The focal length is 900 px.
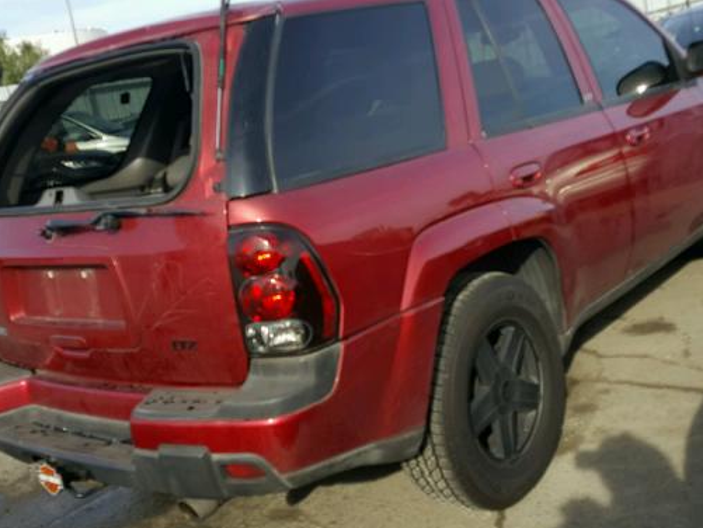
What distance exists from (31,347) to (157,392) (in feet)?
2.12

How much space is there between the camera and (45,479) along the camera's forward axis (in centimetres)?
309

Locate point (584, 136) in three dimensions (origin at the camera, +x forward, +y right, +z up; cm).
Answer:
(374, 98, 53)

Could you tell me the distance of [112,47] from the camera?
3.13 meters

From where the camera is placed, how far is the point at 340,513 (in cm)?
350

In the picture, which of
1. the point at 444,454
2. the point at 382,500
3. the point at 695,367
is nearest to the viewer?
the point at 444,454

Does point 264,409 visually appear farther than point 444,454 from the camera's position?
No

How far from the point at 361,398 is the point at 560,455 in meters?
1.29

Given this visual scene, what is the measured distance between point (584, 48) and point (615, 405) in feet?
5.31

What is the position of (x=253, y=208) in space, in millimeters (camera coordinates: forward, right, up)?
(2537, -278, 157)

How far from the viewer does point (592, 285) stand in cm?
385

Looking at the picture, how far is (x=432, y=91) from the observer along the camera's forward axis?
3171mm

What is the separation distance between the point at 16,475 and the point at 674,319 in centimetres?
352

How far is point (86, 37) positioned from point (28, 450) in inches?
2392

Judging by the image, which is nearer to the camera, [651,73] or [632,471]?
[632,471]

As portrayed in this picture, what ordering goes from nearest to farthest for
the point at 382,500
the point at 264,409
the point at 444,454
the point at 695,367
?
the point at 264,409 < the point at 444,454 < the point at 382,500 < the point at 695,367

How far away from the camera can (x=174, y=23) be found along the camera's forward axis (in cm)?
296

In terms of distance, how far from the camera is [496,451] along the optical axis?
3.26m

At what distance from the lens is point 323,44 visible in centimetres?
288

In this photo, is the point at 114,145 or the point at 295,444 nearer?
the point at 295,444

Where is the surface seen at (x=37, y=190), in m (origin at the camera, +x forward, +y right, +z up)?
(3.68, -1.29, 0.30)

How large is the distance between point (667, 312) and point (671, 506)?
2136 mm

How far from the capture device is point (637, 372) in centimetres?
430
